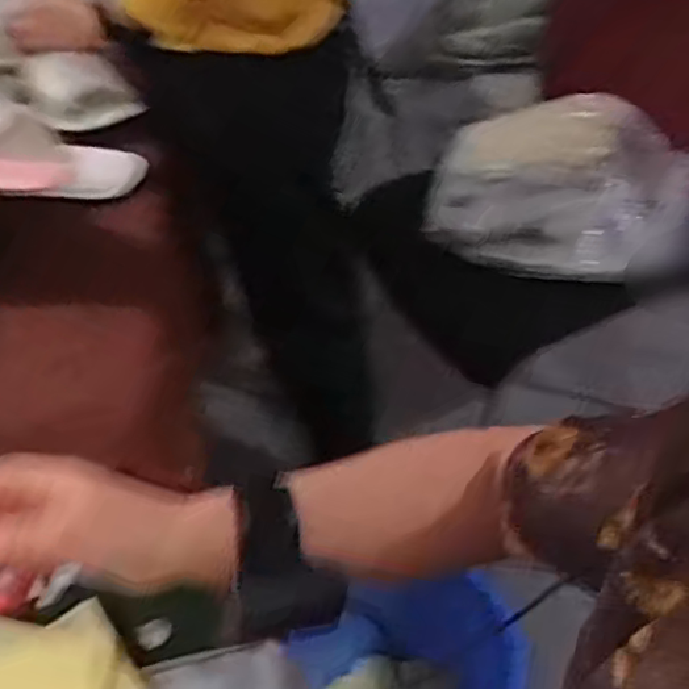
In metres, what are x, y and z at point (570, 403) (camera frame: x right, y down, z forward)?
(0.441, 0.114, 1.560)

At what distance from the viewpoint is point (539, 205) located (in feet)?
3.72

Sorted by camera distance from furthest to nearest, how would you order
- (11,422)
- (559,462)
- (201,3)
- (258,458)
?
(258,458) → (201,3) → (11,422) → (559,462)

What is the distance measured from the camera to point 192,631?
1.894 feet

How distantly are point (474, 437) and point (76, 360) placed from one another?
0.32m

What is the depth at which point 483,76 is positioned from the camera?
2075 mm

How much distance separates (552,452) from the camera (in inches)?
17.82

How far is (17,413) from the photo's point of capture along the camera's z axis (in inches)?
24.63

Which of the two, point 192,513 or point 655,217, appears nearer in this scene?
point 192,513

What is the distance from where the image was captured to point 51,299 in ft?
2.83

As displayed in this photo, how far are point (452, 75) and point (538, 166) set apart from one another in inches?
41.29

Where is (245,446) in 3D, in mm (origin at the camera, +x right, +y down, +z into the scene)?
(-173, 178, 1391)

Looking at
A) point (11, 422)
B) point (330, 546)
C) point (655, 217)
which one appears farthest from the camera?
point (655, 217)

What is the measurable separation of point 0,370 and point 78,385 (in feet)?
0.20

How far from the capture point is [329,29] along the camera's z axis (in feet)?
2.75

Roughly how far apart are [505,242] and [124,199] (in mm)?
580

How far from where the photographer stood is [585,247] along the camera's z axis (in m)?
1.12

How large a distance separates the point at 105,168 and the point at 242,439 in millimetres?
705

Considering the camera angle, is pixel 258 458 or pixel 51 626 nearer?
pixel 51 626

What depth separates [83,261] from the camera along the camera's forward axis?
84.4cm

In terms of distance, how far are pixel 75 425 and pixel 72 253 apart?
0.857 ft

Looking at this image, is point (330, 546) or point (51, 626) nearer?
point (330, 546)

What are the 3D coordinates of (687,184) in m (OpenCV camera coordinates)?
(0.484, -0.226, 1.128)
